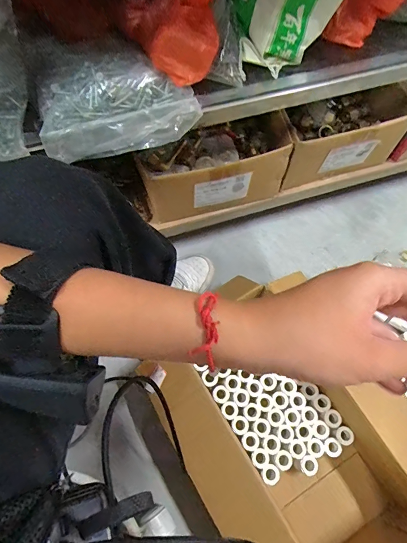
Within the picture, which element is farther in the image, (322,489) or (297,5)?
(322,489)

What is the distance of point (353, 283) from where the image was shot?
0.17 m

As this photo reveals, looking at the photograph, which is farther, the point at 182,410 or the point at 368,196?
the point at 368,196

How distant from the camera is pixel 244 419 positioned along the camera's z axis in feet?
1.81

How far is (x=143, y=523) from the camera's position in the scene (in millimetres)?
491

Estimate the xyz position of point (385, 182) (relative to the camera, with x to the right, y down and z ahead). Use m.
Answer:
(0.393, -0.193, 0.762)

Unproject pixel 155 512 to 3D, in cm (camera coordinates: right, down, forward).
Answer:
(-6.8, 34.5, 50.4)

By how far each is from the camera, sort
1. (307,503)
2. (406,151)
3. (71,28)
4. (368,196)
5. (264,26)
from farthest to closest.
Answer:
(368,196)
(406,151)
(307,503)
(264,26)
(71,28)

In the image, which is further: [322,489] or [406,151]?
[406,151]

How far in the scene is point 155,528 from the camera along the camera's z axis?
0.49 metres

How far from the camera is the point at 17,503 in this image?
25.9cm

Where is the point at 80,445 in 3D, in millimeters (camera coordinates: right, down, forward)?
(-197, 277, 562)

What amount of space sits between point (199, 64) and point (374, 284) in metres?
0.32

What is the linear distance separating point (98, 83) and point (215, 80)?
13.2 centimetres

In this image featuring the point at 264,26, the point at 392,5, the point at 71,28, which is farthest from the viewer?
the point at 392,5

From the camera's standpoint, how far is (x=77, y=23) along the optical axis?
1.148ft

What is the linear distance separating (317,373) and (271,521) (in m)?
0.43

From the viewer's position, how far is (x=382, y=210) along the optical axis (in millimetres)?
746

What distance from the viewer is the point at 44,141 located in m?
0.35

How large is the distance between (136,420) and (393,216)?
2.128ft

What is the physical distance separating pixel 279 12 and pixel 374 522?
2.258 ft

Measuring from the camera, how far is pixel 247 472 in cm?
50.2

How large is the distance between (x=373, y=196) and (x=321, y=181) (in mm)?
189
